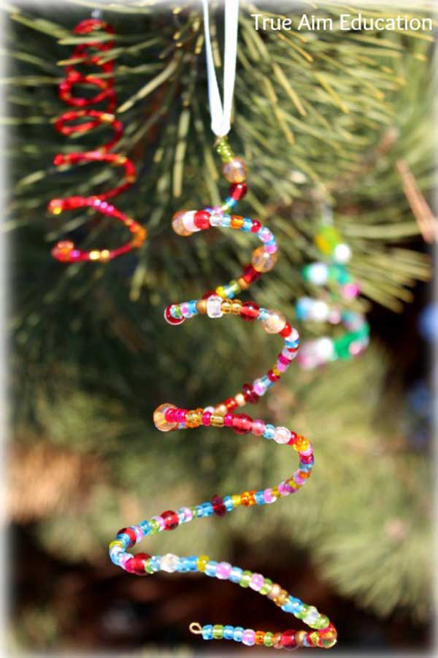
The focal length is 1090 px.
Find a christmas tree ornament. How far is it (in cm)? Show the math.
Location: (98, 154)
Endpoints: (87, 20), (101, 261)
Span in the image = √((101 - 87)² + (261 - 20)²) = 241 px
True span ≈ 8.2 cm
Depth = focal length · true span / span in the image = 1090 · 8.2 / 241 = 37.1 cm
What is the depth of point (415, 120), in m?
0.465
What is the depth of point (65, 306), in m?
0.462
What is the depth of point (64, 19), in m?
0.382
